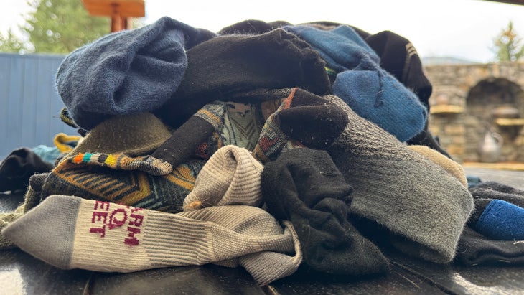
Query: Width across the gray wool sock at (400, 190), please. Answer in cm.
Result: 10.2 cm, roughly.
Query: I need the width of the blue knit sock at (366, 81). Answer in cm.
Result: The blue knit sock at (366, 81): about 8.6 cm.
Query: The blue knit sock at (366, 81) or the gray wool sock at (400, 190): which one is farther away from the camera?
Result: The blue knit sock, it's more distant.
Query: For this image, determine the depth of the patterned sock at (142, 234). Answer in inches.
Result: I'd say 20.9 in.
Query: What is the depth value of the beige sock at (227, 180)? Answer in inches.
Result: About 22.3 in.
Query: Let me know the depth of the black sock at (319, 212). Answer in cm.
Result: The black sock at (319, 212) sits about 51.3 cm away.
